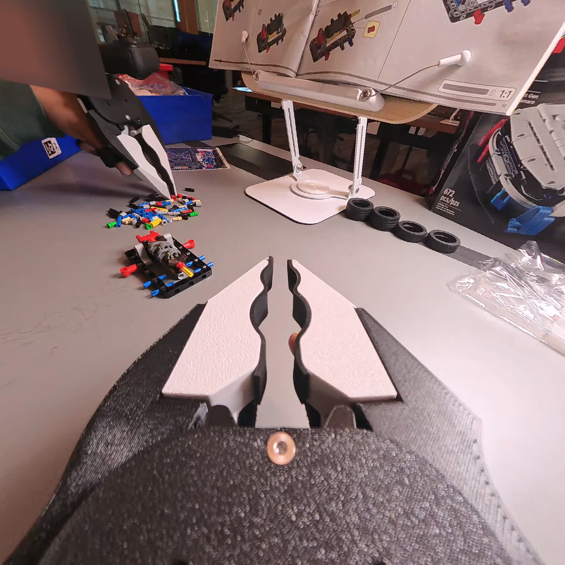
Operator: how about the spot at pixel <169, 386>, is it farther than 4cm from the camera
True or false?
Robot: true
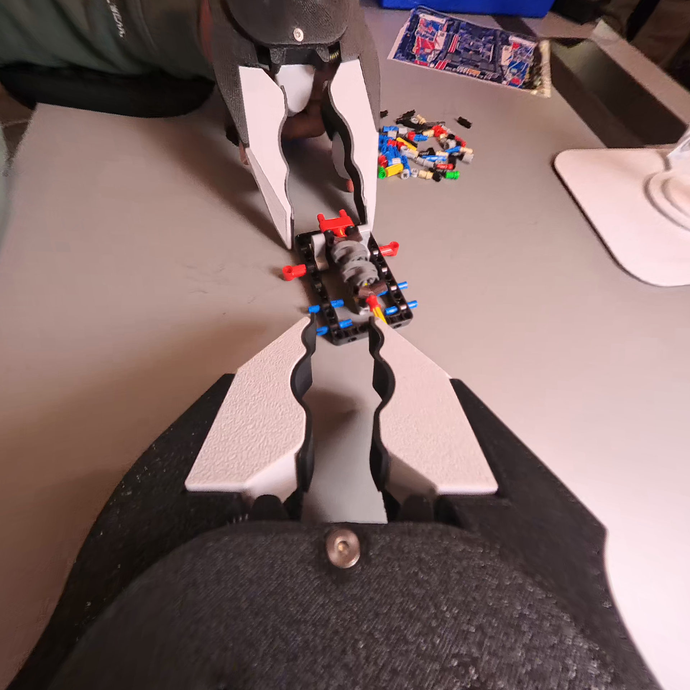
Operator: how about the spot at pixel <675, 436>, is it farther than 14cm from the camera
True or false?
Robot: true
